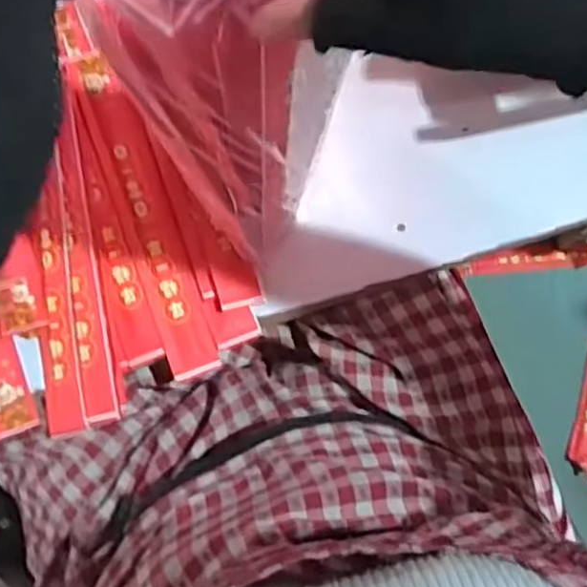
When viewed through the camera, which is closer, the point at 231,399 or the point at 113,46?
the point at 113,46

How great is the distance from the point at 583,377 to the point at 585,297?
11.0 centimetres

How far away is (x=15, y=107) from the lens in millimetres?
236

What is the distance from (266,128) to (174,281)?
20.0cm

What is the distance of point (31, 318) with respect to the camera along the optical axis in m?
0.550

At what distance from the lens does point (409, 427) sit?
508mm

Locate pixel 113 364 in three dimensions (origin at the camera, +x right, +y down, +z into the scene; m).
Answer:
(-0.129, 0.049, 0.529)

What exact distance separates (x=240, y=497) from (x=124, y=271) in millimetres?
187

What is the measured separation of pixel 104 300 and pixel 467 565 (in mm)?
336

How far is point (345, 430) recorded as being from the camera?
19.78 inches

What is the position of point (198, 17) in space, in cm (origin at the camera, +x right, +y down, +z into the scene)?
(-4.0, -11.6, 29.3)

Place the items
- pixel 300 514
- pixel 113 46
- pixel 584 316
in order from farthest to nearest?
pixel 584 316 → pixel 300 514 → pixel 113 46

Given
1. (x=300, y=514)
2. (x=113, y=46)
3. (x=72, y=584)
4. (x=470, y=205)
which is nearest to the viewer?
(x=113, y=46)

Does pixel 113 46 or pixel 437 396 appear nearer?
pixel 113 46

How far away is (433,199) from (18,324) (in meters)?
0.330

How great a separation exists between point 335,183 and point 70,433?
0.892 feet

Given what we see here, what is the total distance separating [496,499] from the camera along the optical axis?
1.542ft

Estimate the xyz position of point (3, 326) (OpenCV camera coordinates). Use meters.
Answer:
(-0.215, 0.023, 0.551)

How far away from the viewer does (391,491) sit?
43.2 centimetres

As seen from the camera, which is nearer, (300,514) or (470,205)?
(300,514)

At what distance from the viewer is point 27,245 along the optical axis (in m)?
0.558

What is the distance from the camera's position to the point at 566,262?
0.968 m

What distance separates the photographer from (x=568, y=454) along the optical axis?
940mm
